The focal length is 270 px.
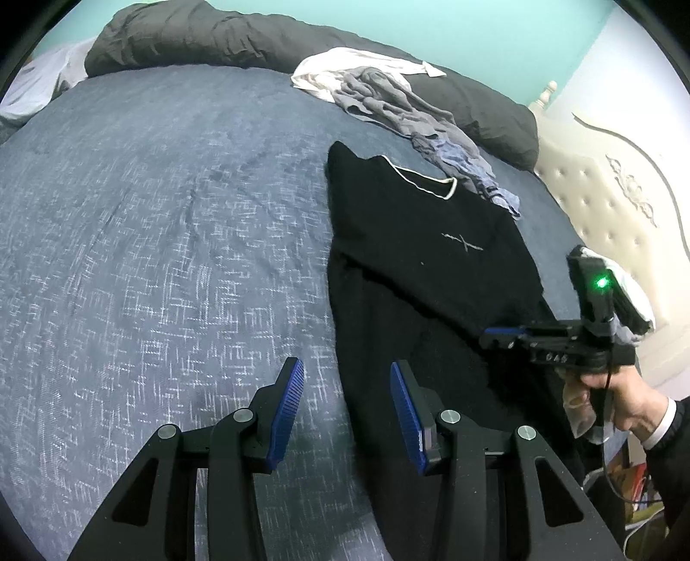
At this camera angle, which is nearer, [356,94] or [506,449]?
[506,449]

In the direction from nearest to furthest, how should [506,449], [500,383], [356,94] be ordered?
[506,449] < [500,383] < [356,94]

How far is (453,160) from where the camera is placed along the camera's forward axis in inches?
22.87

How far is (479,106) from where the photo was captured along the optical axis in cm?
74.7

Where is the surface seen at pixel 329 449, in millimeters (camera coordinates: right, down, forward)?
(-11, 115, 166)

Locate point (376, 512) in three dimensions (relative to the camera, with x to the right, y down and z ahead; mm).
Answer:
(24, 168, 146)

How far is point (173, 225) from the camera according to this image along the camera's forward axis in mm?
208

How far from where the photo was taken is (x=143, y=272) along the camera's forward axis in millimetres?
174

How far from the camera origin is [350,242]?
0.26m

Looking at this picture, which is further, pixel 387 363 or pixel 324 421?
pixel 387 363

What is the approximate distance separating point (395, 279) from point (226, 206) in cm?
18.9

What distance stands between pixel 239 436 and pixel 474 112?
44.36 inches

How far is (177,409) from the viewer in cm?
14.0

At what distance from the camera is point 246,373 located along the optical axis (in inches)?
6.88

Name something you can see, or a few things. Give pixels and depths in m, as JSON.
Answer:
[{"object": "bed", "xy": [151, 216], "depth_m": 0.204}]

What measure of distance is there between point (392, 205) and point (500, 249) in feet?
0.76

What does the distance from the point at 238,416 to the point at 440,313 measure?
0.23 metres

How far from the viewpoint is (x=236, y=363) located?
0.18 m
